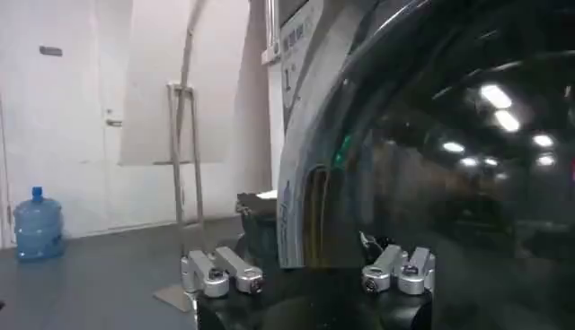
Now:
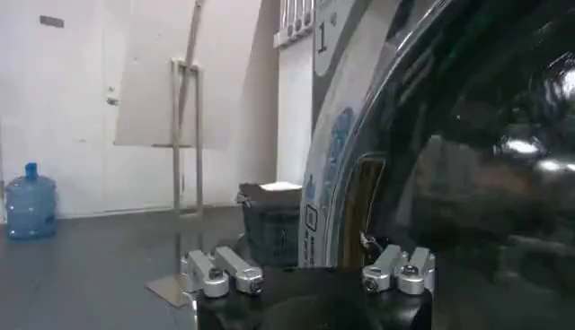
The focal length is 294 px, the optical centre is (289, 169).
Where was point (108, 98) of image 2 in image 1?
[107, 119]
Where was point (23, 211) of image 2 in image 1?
[31, 233]
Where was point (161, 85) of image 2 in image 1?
[159, 108]
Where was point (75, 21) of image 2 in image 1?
[73, 50]
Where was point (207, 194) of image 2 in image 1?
[208, 206]
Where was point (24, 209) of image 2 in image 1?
[32, 231]
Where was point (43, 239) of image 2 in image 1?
[52, 259]
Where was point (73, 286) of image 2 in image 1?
[85, 300]
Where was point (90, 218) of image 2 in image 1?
[95, 236]
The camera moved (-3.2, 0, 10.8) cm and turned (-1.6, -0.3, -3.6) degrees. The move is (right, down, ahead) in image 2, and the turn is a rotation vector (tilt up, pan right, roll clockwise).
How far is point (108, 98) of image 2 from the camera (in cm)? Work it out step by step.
Match in image 1: (107, 119)
Lens distortion: small
Without the rotation = (107, 119) rotated by (1.6, 0.3, 3.6) degrees = (112, 99)
Disparity in x = 112 - 108 = 4 px, too small to triangulate
Depth ≈ 266.0 cm
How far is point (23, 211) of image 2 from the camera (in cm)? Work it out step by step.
Match in image 1: (31, 233)
Lens distortion: small
Without the rotation = (31, 233) rotated by (1.6, 0.3, 3.6) degrees = (32, 208)
Disparity in x = 32 - 23 = 9 px, too small to triangulate
Depth ≈ 205.1 cm
